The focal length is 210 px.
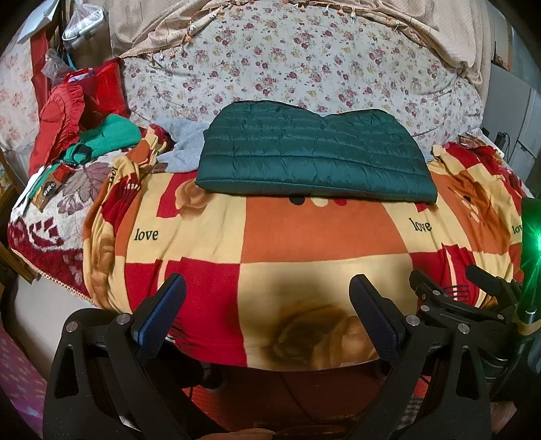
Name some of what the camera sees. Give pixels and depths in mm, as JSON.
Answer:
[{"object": "checked blanket", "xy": [324, 234], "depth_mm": 303}]

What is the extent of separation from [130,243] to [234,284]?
0.202 metres

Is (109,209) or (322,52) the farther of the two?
(322,52)

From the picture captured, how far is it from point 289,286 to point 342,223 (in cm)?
13.4

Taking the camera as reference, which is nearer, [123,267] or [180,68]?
[123,267]

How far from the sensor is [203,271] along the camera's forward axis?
26.0 cm

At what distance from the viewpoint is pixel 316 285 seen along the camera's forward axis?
256mm

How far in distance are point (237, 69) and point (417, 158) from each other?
0.577 m

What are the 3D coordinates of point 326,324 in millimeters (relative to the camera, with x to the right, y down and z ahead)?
(75, 132, 238)

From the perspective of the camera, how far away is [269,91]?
0.543 m

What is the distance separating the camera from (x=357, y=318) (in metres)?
0.236

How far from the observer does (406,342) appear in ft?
0.190

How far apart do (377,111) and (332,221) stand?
352mm

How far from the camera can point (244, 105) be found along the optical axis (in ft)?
1.416

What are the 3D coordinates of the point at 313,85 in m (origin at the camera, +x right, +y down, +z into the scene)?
(0.140, -0.416, 0.530)

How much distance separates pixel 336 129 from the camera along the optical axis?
0.361 meters

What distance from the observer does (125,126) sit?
470 millimetres

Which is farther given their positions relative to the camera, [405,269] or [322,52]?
[322,52]
